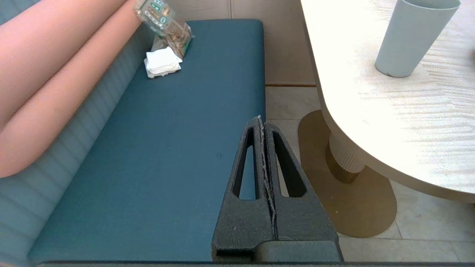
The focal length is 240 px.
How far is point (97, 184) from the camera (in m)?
0.629
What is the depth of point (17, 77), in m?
0.459
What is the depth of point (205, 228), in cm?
53.9
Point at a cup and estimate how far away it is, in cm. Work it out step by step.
Position in the image: (421, 17)
Edges: (391, 15), (431, 44)
Apparent size = sqrt((431 - 391)^2 + (44 - 15)^2) = 49 px
True size ≈ 7.3 cm
Distance from the camera = focal length * true size / apparent size = 240 * 7.3 / 49 = 35.8 cm
